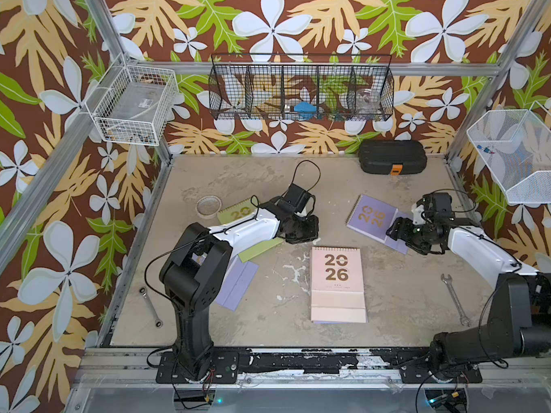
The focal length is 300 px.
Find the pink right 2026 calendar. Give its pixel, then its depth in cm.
(336, 286), 85.8 cm
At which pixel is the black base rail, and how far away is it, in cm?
(289, 365), 76.6 cm
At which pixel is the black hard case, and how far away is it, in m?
(375, 157), 1.152 m
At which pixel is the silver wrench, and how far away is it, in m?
(463, 319), 0.837 m
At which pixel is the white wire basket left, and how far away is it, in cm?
(135, 105), 87.1 cm
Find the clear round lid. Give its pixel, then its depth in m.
(207, 205), 1.084 m
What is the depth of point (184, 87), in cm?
102.9
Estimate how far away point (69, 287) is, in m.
0.724
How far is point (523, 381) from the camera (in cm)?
74.1
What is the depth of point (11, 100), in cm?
57.4
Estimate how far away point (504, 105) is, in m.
0.962
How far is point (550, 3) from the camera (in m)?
0.788
